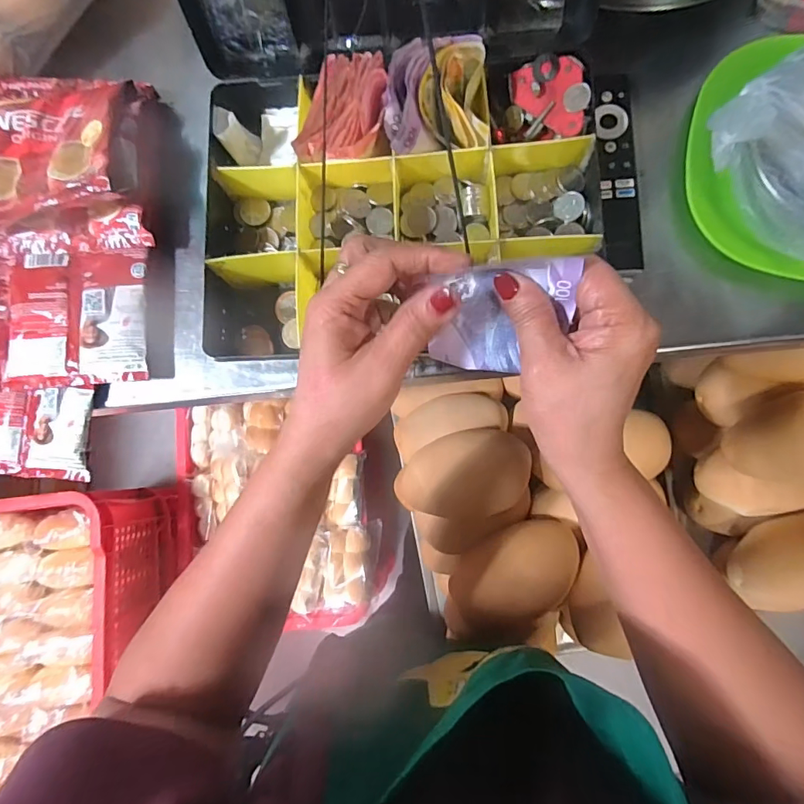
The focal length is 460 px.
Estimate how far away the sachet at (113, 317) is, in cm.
39.7
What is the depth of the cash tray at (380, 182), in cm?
36.3
